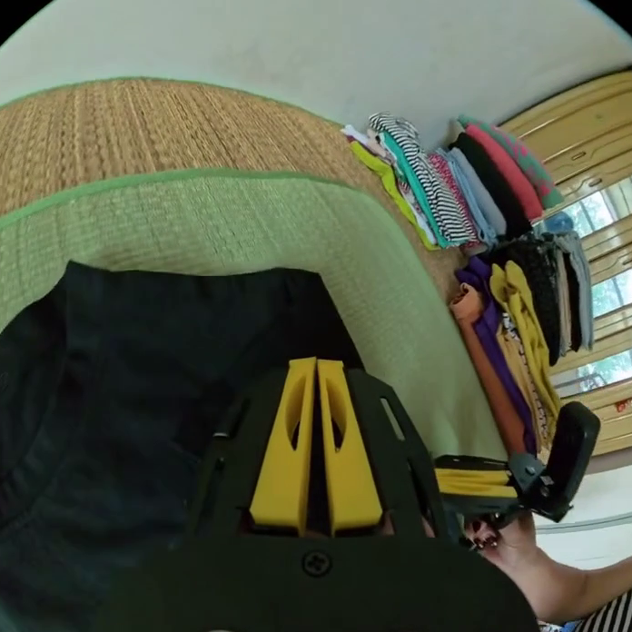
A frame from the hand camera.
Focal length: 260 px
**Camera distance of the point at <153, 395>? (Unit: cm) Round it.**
Roughly 12 cm.

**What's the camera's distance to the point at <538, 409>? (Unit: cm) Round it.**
Roughly 37 cm.

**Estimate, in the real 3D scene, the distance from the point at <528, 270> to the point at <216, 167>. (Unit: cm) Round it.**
Roughly 79 cm.

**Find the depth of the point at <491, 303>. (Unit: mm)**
Roughly 395 mm.

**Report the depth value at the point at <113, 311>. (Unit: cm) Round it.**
Roughly 12 cm.

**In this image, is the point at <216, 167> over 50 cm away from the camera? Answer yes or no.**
No.

